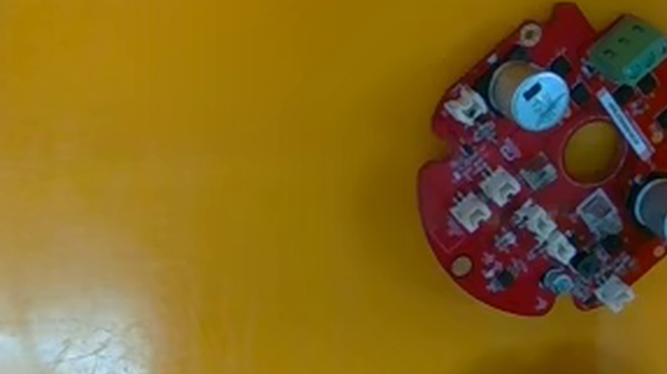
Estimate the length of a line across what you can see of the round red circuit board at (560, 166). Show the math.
Physical size ≈ 9.0 cm
Opposite edges: (486, 300), (640, 22)
Size in the image = √((640 − 486)² + (300 − 22)²) = 318 px
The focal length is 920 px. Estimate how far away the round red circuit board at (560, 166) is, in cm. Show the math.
Depth = focal length × physical size / size in the image = 920 × 9.0 / 318 = 26.0 cm
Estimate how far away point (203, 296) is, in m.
0.283
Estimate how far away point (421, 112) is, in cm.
26.2
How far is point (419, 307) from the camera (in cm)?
28.8
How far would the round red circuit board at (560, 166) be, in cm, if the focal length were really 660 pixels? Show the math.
Depth = focal length × physical size / size in the image = 660 × 9.0 / 318 = 18.7 cm
